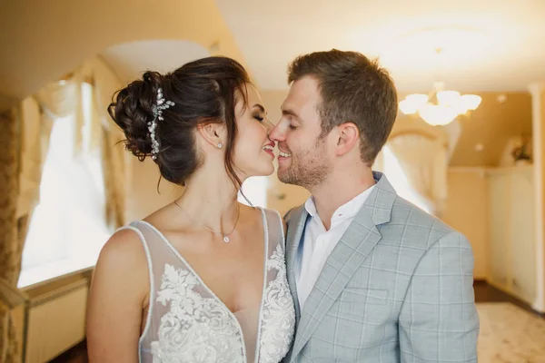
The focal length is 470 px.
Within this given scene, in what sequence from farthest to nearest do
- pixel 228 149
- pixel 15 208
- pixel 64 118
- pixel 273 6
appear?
1. pixel 273 6
2. pixel 64 118
3. pixel 15 208
4. pixel 228 149

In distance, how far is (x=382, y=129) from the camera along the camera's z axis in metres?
1.78

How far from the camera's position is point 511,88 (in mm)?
6508

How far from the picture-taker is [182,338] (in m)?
1.45

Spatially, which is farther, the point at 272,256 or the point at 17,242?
the point at 17,242

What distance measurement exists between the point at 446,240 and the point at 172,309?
2.80ft

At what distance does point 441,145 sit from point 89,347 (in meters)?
7.34

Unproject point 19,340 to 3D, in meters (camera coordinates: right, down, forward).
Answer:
(-1.25, 0.79, 2.31)

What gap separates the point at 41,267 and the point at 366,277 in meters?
2.39

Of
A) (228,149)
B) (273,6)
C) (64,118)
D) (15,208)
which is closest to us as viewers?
(228,149)

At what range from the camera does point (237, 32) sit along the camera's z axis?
4367 millimetres

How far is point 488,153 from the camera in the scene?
791cm

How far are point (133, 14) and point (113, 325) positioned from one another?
6.12ft

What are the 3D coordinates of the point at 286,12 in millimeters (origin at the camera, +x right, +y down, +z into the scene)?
(116, -1397, 3855)

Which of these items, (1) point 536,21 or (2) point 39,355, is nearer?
(2) point 39,355

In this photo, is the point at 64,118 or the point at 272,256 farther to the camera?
the point at 64,118

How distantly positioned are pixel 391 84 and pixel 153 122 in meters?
0.89

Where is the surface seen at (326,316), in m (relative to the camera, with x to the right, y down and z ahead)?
(0.17, 0.42, 1.44)

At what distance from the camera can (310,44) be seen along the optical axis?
4703 millimetres

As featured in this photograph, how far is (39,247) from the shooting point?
9.82 ft

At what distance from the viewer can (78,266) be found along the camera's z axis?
3418mm

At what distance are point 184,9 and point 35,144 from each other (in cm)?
128

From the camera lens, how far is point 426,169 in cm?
780
